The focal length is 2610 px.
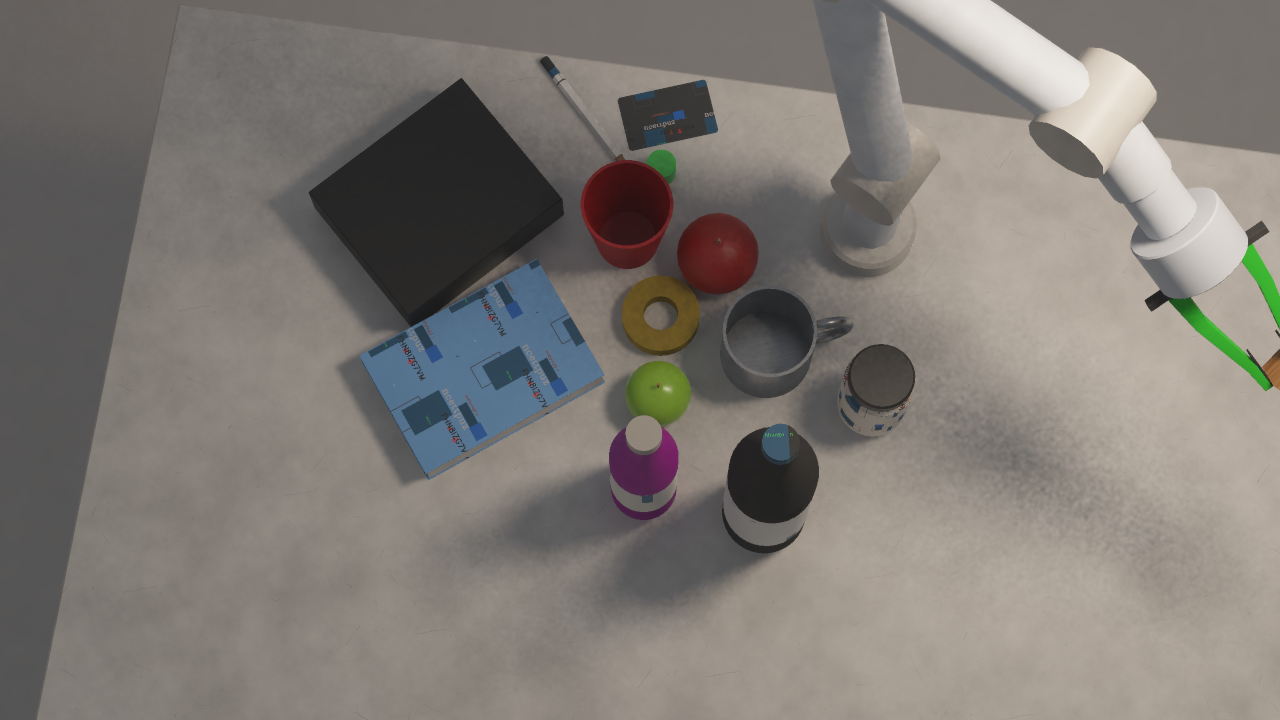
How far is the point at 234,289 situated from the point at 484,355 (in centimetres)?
24.7

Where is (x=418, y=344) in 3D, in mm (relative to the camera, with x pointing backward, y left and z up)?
(-2373, 202, 14)

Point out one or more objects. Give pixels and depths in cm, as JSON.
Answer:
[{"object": "cap", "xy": [663, 164], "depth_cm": 241.6}, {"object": "cup", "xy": [627, 211], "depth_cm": 243.0}]

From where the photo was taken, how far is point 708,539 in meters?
2.36

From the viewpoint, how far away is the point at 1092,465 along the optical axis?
93.53 inches

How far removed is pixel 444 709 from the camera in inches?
91.44

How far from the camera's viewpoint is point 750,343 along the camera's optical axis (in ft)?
7.87

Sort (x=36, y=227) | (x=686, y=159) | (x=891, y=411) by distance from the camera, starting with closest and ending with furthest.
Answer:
(x=891, y=411) → (x=686, y=159) → (x=36, y=227)

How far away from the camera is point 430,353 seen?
2371mm

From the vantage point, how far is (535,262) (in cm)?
239.1

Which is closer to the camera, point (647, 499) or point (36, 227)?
point (647, 499)

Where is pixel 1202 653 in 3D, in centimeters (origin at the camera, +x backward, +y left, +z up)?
(-233.4, -50.4, -26.3)

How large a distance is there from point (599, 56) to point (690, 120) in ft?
2.67

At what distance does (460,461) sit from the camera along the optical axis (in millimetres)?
2376

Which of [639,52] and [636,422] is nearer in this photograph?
[636,422]

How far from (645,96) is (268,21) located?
367mm

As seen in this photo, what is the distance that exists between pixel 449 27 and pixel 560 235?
89.5 centimetres

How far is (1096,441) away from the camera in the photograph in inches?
93.74
